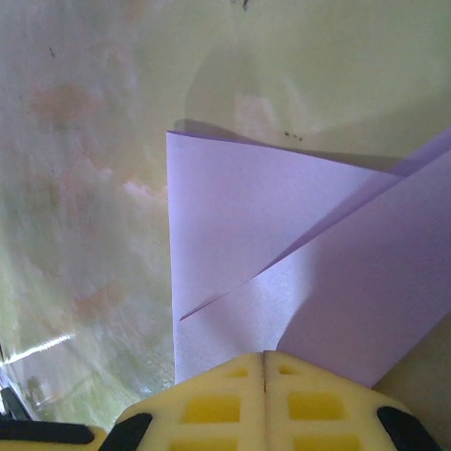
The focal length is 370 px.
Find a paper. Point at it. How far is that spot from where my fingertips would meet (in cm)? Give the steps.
Where the fingertips would meet: pixel (264, 369), depth: about 9.3 cm
Paper: pixel (266, 218), depth: about 8.3 cm
Forward = object depth - fingertip depth = 8.3 - 9.3 = -1.0 cm
Right of the fingertips: about 0.0 cm
Down from the fingertips: about -3.8 cm
Straight-line distance = sqrt(forward^2 + right^2 + down^2) = sqrt((-1.0)^2 + 0.0^2 + (-3.8)^2) = 3.9 cm
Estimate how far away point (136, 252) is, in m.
0.13
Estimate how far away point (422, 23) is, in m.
0.05
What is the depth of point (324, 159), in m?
0.07
